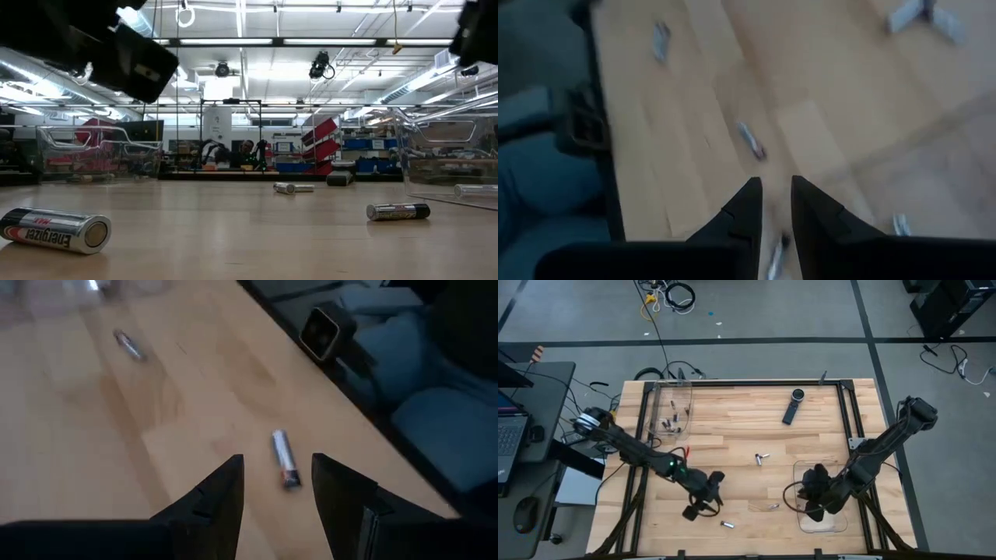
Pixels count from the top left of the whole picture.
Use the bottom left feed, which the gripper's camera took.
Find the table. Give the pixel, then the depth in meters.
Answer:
(156,420), 0.214 meters

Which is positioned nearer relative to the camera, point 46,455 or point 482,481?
point 46,455

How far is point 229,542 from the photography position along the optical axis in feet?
0.247

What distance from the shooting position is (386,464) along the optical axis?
22.4 centimetres

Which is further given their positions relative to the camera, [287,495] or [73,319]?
[73,319]

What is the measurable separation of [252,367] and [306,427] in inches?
3.34

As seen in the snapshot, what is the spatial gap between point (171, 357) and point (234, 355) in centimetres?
6.4

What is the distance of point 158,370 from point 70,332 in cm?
10.3

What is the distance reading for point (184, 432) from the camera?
21.2cm

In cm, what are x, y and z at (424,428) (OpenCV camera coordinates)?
(36.1, 1.4, 52.0)

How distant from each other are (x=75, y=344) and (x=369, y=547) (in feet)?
0.959

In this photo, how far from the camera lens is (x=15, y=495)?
6.63 inches

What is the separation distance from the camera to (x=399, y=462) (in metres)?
0.227

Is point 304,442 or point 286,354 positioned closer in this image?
point 304,442

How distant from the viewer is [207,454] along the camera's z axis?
20.4 centimetres

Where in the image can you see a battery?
(285, 458)

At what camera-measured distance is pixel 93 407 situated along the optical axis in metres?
0.212

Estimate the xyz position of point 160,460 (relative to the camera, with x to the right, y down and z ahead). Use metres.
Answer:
(-0.070, 0.030, 0.196)

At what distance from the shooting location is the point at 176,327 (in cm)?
27.8
